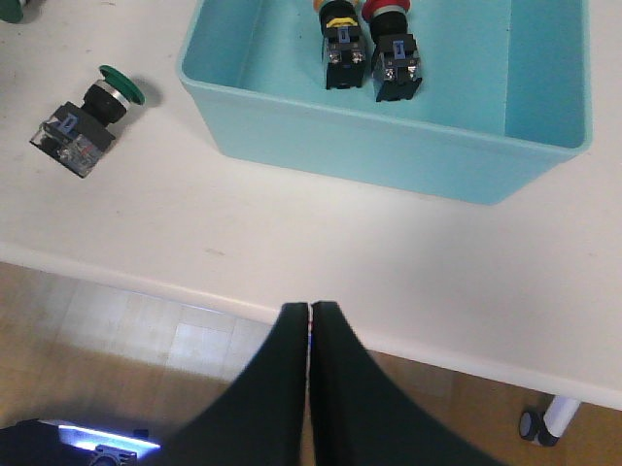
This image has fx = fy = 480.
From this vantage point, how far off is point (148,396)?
About 42.9 in from the camera.
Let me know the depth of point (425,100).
The depth is 16.0 in.
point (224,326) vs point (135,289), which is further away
Point (224,326) lies farther out.
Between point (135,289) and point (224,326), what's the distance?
About 32.0 in.
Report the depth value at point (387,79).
About 14.5 in from the camera.
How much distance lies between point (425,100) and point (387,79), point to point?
About 2.1 in apart.
